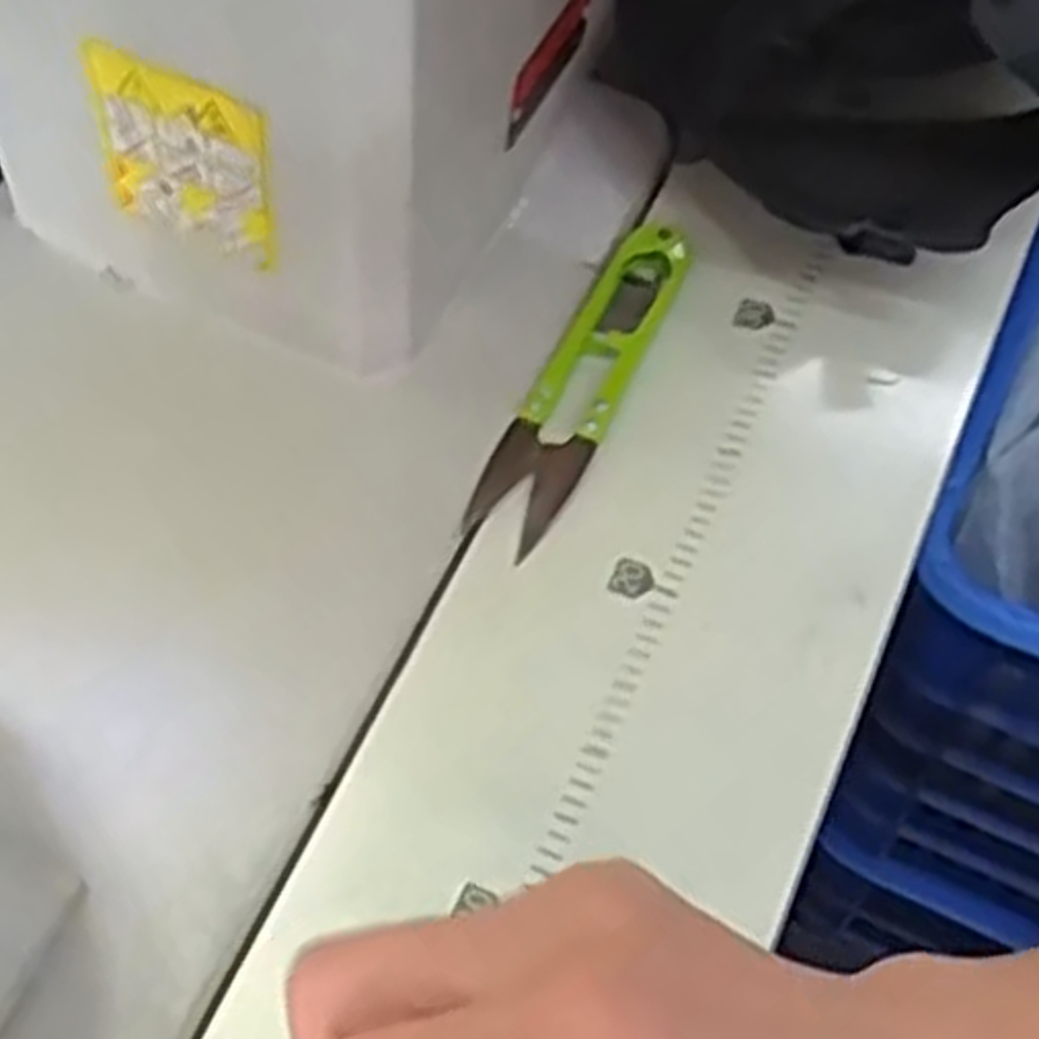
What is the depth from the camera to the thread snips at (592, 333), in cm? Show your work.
Edges: (652, 223), (470, 536)
Physical size across the view ~ 10.4 cm
Size in the image = sqrt((652 - 470)**2 + (536 - 223)**2) = 362 px
Focal length ~ 1460 px
Distance from the camera = focal length * physical size / size in the image = 1460 * 10.4 / 362 = 41.9 cm
